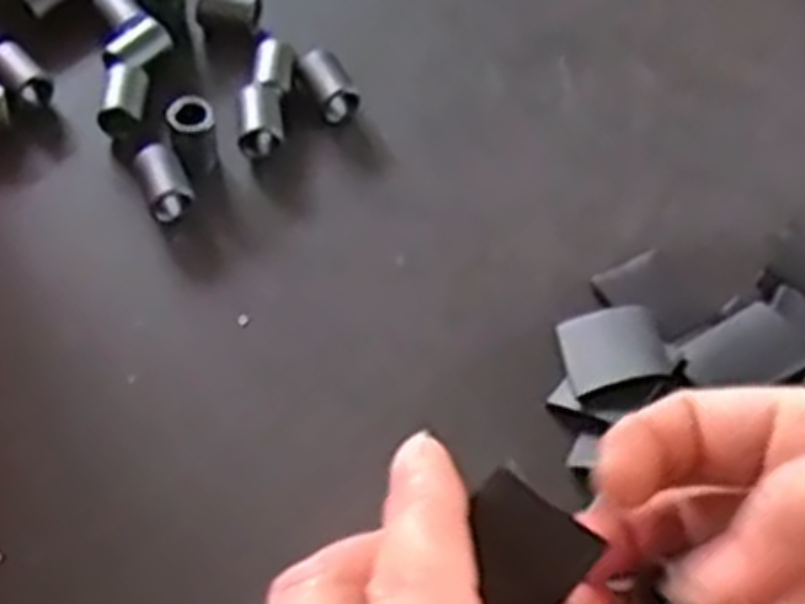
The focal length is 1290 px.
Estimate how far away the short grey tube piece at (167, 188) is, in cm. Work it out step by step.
Endpoints: (147, 144), (178, 220)
Real size ≈ 2.5 cm
Size in the image = √((178 − 147)² + (220 − 144)²) = 82 px
Distance = focal length × real size ÷ size in the image = 1290 × 2.5 ÷ 82 = 39.3 cm
